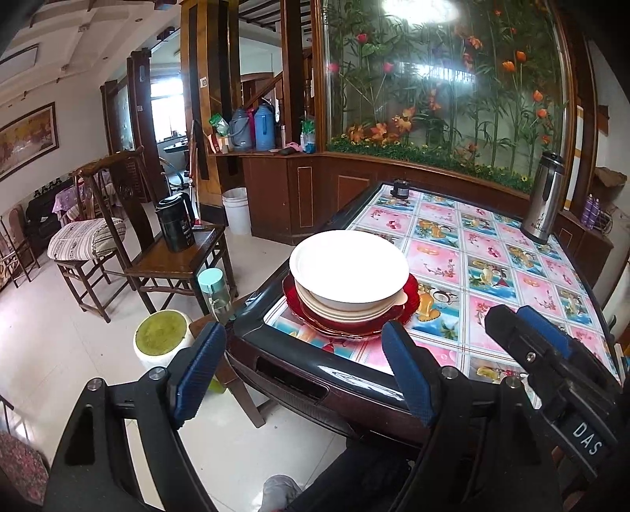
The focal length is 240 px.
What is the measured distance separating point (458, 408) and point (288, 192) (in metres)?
1.757

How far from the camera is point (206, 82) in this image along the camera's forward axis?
1575 millimetres

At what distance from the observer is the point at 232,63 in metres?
1.666

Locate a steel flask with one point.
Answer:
[545,196]

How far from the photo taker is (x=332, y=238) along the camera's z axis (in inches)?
13.63

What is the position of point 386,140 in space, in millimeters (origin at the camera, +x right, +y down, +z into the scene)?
(542, -764, 1386)

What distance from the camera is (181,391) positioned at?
0.064m

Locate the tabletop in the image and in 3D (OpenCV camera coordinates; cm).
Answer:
[452, 268], at (31.5, 2.1, 44.1)

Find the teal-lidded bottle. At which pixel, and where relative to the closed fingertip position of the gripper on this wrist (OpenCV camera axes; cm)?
[214, 289], offset (-20.3, 3.8, 40.1)

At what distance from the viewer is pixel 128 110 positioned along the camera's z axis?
268.9 centimetres

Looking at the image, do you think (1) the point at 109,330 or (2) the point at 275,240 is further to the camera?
(2) the point at 275,240

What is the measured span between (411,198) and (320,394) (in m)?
0.731

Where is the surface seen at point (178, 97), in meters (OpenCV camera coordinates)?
(-2.615, -3.363, 3.775)

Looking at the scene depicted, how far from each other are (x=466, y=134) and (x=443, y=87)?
32.9 cm

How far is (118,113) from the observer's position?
282.4 cm

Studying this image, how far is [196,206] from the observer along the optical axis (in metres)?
2.318

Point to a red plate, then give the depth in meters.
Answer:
(409, 299), 0.303 meters

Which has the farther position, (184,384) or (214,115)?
(214,115)

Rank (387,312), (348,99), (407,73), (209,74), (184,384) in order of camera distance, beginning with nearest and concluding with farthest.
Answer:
(184,384)
(387,312)
(407,73)
(348,99)
(209,74)

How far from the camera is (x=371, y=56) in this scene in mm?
1110

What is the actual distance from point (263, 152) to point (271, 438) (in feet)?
5.747

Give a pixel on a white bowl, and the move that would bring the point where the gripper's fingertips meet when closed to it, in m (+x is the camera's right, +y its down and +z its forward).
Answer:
[349, 264], offset (0.064, -0.027, 0.200)
